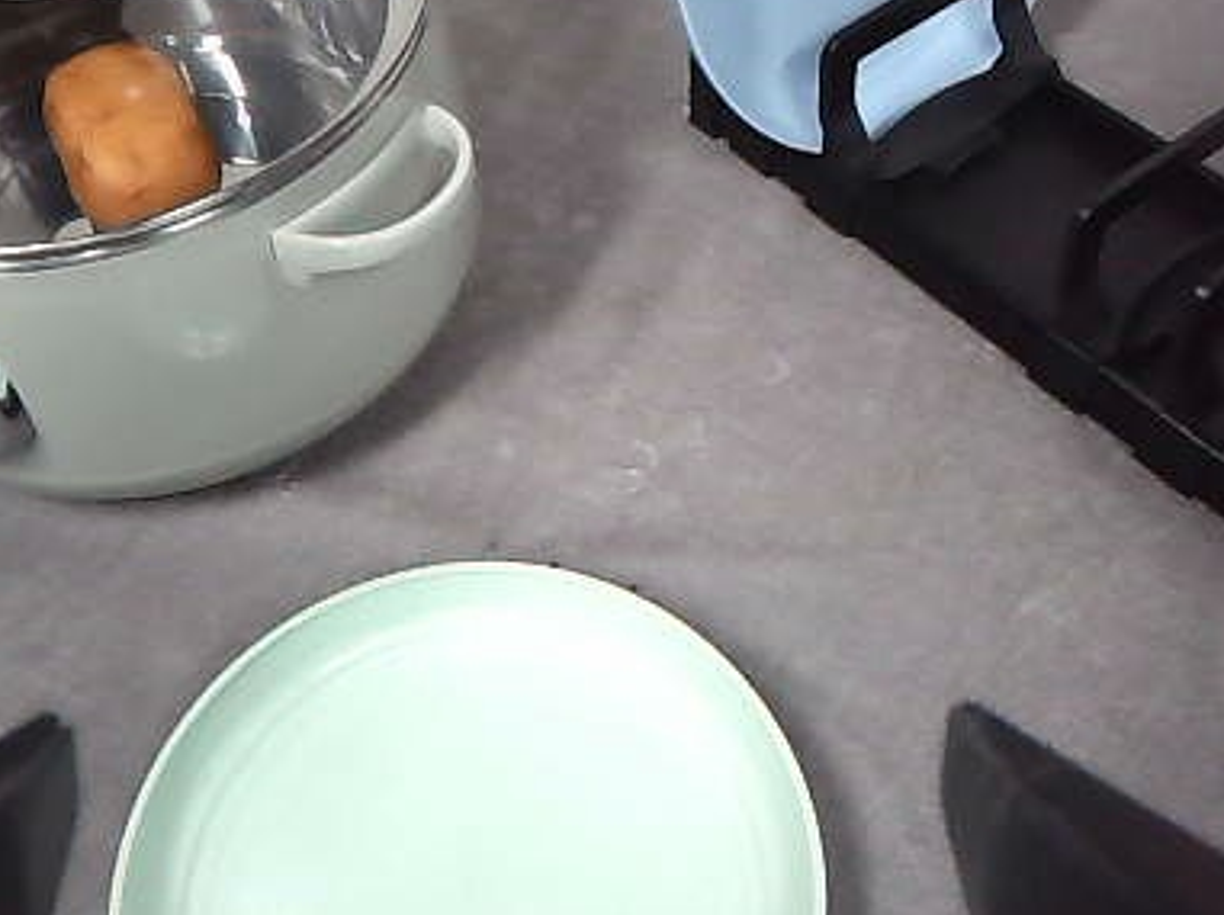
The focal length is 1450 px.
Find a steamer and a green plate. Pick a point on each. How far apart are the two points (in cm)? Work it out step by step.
Steamer: at (191, 335), depth ≈ 44.5 cm
Green plate: at (467, 878), depth ≈ 42.7 cm
Gap across the image ≈ 18.2 cm
Depth gap = 44.5 − 42.7 = 1.8 cm
Distance = √(gap across the image² + depth gap²) = √(18.2² + 1.8²) = 18.3 cm
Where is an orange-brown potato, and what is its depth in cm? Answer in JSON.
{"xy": [126, 130], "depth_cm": 50.7}
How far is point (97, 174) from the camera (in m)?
0.506
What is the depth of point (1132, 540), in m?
0.485
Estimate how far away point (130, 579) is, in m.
0.509
